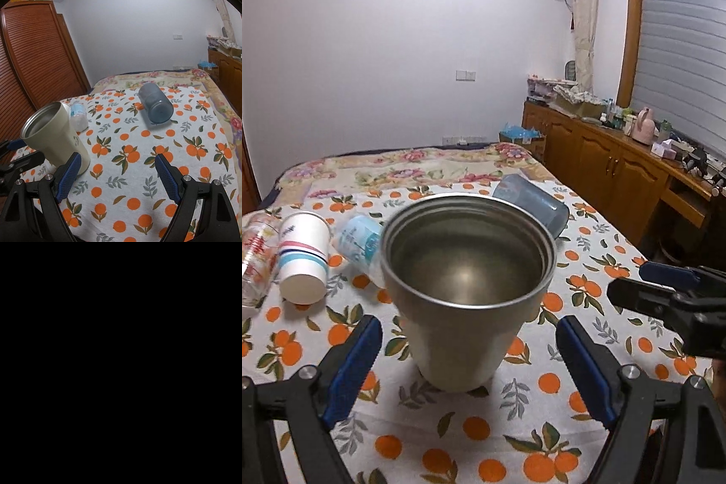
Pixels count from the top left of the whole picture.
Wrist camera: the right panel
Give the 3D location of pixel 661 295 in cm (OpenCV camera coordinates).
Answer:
(10.3, 3.0, 12.1)

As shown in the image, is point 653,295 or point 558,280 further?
point 558,280

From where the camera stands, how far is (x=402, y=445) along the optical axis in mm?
138

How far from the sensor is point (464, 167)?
4.044 ft

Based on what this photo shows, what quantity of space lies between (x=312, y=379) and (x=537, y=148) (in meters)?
2.11

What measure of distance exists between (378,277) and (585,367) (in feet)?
0.69

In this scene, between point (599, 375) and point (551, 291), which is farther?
point (551, 291)

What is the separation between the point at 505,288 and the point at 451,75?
217.7 centimetres

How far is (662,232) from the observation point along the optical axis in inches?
52.75

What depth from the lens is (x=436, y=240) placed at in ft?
0.53

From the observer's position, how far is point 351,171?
1079 mm

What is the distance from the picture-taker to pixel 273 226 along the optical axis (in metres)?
0.24

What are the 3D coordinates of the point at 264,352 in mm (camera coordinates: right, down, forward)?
(-211, 106, 163)

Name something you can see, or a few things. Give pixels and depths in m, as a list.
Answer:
- orange-print tablecloth (473, 445): 0.147 m
- steel cup (468, 289): 0.173 m

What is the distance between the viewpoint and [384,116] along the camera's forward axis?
1815 millimetres

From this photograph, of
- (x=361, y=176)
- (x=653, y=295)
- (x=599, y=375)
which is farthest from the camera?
(x=361, y=176)

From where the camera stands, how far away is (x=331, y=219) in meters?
0.34

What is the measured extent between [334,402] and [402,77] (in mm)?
2187
